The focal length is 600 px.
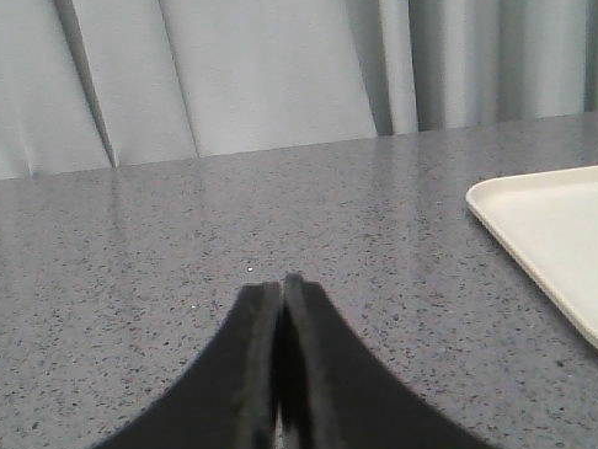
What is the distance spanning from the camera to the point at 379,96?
2.089 ft

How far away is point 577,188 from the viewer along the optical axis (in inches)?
16.91

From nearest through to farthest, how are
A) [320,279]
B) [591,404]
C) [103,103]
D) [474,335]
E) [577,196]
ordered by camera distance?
[591,404] → [474,335] → [320,279] → [577,196] → [103,103]

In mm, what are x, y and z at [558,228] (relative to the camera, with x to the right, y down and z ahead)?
(158, 2, 377)

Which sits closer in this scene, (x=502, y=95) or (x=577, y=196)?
(x=577, y=196)

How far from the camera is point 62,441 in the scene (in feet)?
0.823

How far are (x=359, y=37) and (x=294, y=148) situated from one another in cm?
13.2

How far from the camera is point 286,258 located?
1.262 feet

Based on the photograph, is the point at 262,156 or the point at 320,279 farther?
the point at 262,156

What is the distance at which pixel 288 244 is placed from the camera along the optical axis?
1.333 ft

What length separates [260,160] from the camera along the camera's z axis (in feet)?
1.953

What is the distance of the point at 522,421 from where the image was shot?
0.773 ft

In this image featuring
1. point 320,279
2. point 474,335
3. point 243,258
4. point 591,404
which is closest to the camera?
point 591,404

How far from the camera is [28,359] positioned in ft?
1.014

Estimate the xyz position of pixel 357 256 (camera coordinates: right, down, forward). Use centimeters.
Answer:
(3.6, 2.0, 37.7)

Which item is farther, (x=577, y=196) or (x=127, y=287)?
(x=577, y=196)

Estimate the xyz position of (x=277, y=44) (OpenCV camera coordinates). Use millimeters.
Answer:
(-22, -181, 597)

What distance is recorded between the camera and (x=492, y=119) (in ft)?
2.212

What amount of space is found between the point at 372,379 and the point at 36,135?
0.611m

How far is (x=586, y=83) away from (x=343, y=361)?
26.32 inches

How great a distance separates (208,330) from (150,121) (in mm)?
352

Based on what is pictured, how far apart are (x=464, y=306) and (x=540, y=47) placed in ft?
1.361

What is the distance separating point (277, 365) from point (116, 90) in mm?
549
